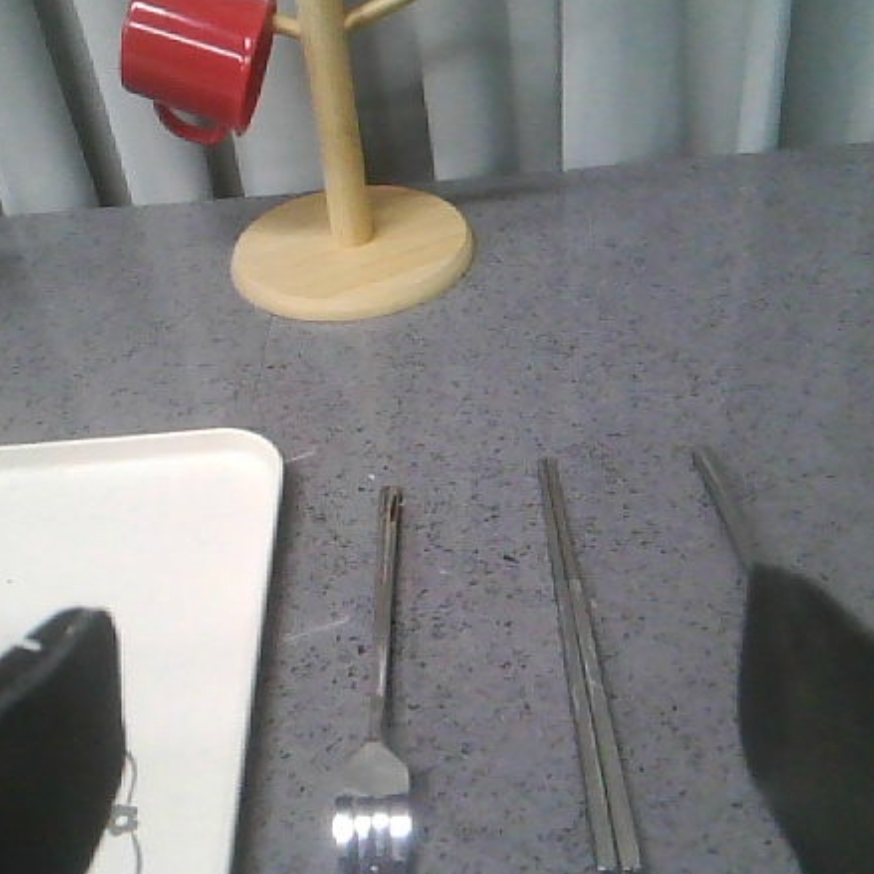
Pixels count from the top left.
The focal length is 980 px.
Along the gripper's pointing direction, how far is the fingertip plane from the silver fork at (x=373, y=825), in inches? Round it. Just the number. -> 6
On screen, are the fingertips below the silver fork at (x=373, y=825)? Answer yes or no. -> no
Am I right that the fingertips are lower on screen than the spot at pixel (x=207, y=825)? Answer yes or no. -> no
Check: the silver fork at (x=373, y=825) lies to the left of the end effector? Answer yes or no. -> yes
